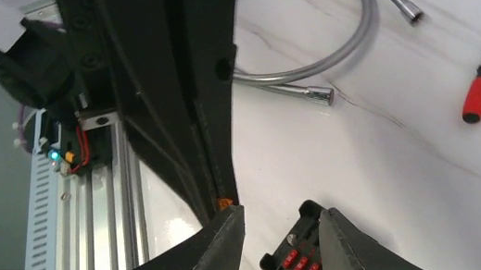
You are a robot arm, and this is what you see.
Relative to the end effector, the red-handled screwdriver at <475, 103> falls on the right.
Counting only the direction the gripper points, the small red fuse at <302, 263> is ahead of the jaw tips by 7.2 centimetres.
The lateral shift required before the jaws line up with the small red fuse at <302, 263> is 1.9 centimetres to the right.
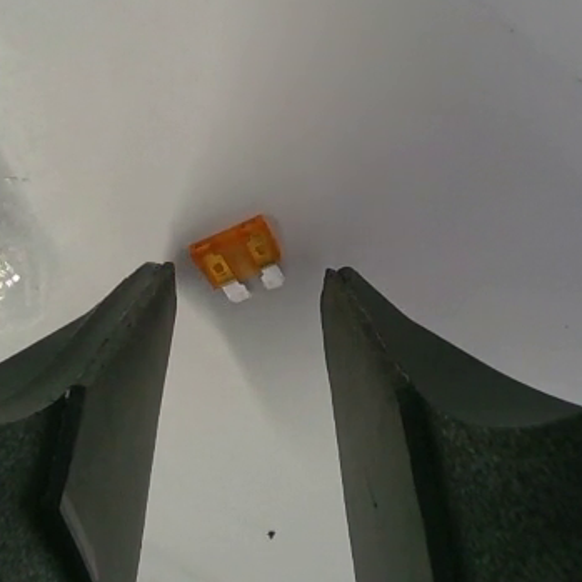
Counting only the direction the gripper points, the small orange fuse at <242, 252> is ahead of the jaw tips by 0.6 centimetres.
